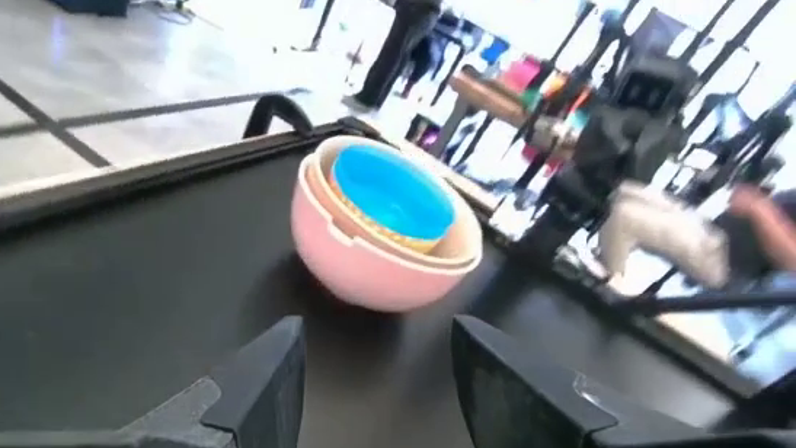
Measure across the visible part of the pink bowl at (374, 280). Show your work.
Physical span: about 15.2 cm
Opposite edges: (293, 208), (445, 294)
Span in pixels = sqrt((445 - 293)^2 + (294 - 208)^2) = 175 px
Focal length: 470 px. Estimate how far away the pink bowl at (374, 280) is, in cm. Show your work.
Distance from the camera = focal length * physical span / span in pixels = 470 * 15.2 / 175 = 40.8 cm
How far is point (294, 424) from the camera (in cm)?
9.1
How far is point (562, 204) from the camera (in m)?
0.660
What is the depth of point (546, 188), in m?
0.668
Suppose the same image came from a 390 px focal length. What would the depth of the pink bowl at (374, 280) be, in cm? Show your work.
Distance from the camera = focal length * physical span / span in pixels = 390 * 15.2 / 175 = 33.9 cm
